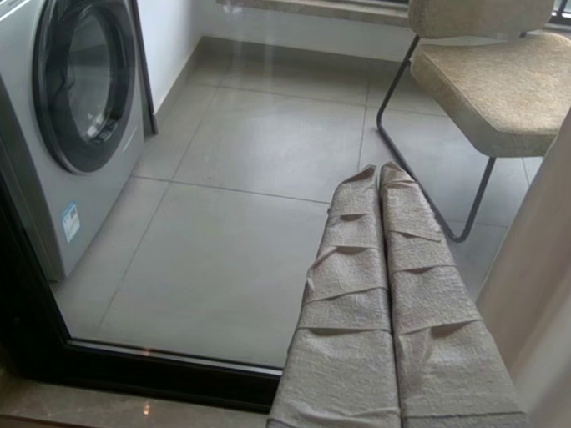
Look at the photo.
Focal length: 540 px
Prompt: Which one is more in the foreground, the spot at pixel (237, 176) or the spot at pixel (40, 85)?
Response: the spot at pixel (40, 85)

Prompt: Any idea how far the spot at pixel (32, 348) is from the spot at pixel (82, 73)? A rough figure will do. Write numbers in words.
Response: five hundred seventy-one millimetres

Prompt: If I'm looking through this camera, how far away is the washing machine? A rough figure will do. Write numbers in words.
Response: one thousand twenty-five millimetres

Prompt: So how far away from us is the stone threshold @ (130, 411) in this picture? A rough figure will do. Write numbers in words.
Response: one thousand ninety-three millimetres

